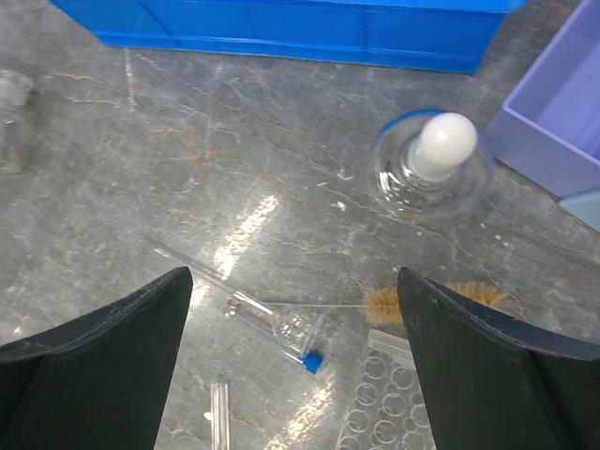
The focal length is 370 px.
Measured at the fingertips, my distance to the blue plastic bin at 436,35 is 194 mm.
